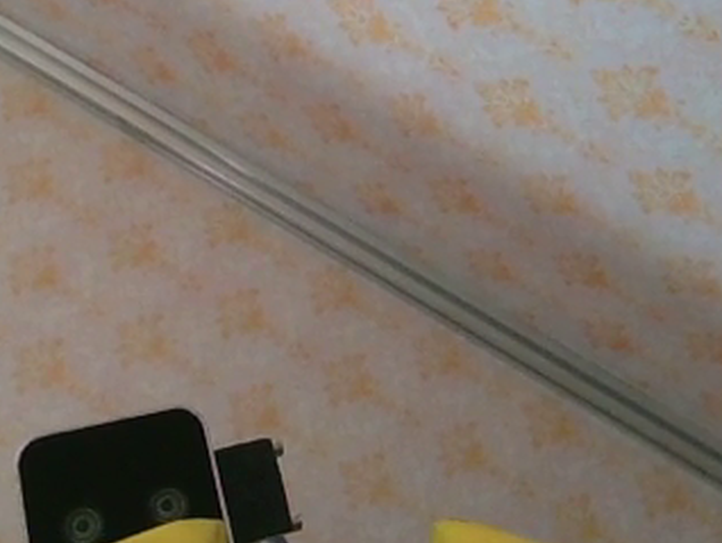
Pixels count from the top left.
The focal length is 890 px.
Prompt: What's the range from the camera to pixel (396, 450)? A rough figure will do.
Response: 83cm

Prompt: depth of the metal rail at (366, 257)
A rough figure will do.
Response: 87cm

Prompt: Judge whether pixel (137, 446) lies more than 10cm away from the camera.
Response: Yes

Prompt: Where along the depth axis is pixel (484, 26), counting from the camera? A rough figure will do.
Response: 58cm

Prompt: Who's farther from the camera here, pixel (684, 1) or pixel (679, 475)?
Response: Pixel (679, 475)

Prompt: Report the depth value at pixel (591, 19). A rough figure will do.
Response: 53cm

